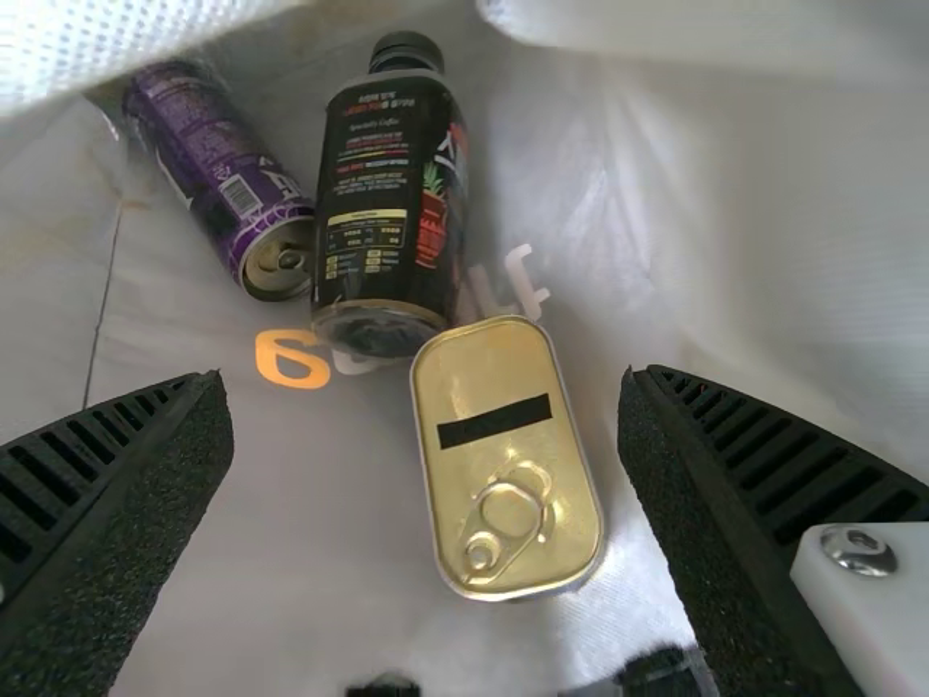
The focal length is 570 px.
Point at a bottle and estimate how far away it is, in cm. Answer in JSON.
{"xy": [391, 205], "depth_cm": 24.3}
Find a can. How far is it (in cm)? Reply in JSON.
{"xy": [219, 166], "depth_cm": 31.0}
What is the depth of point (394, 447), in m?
0.264
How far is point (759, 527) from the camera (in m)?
0.070
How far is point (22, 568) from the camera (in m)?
0.064
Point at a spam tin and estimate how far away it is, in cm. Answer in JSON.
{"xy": [508, 465], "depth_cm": 20.6}
